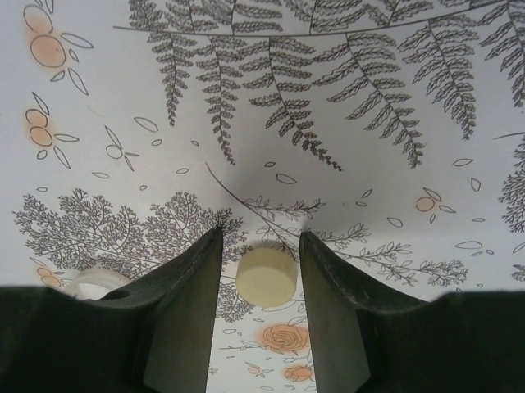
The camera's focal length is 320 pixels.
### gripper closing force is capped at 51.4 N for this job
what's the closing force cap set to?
it's capped at 51.4 N.

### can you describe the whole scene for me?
a dark two-fingered gripper reaches in from the bottom of the view, over a pale surface printed with ferns, leafy sprigs and orange flowers. a small round pale yellow object sits between the fingertips, and a whitish round object is partly hidden behind the left finger.

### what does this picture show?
it shows a dark gripper with its two fingers on either side of a small pale yellow round object, on a white surface with a botanical print.

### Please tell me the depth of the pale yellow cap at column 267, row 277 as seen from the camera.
Roughly 0.151 m.

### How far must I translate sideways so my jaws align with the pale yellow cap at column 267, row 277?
0.003 m right.

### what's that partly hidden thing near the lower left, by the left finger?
it's a whitish, rounded object, though too much of it is covered to say exactly what it is.

